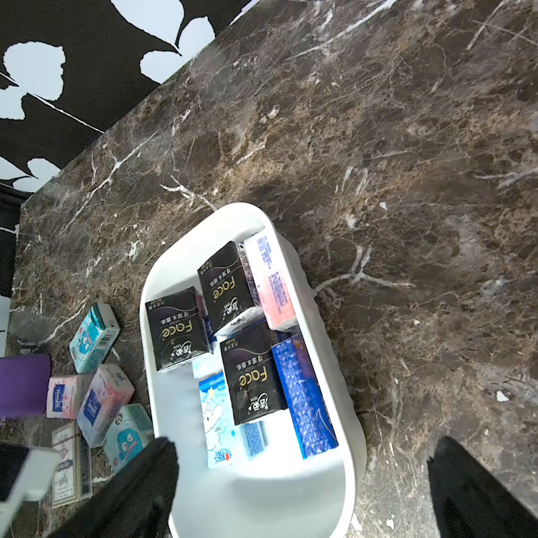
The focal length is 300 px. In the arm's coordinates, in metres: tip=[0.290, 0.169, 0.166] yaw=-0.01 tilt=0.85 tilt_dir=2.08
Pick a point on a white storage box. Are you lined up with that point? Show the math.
White storage box: at (286, 496)
Where the gripper would land if it went straight down: (403, 398)
Error right in the image ≈ -0.101 m
Error up in the image ≈ -0.080 m
Image right, in the arm's axes = (cos(yaw), sin(yaw)) = (cos(-0.01), sin(-0.01)) = (1.000, -0.010)
Image up, in the arm's axes = (-sin(yaw), cos(yaw)) = (0.010, 1.000)
Move = error right · image right + error up · image up = -0.101 · (1.000, -0.010) + (-0.080) · (0.010, 1.000) = (-0.102, -0.079) m
Goal = tip + move = (0.290, 0.169) + (-0.102, -0.079) = (0.188, 0.090) m
Distance to move = √((-0.102)² + (-0.079)²) = 0.129 m
Lined up (within 0.02 m)? 0.129 ≥ 0.02, so no
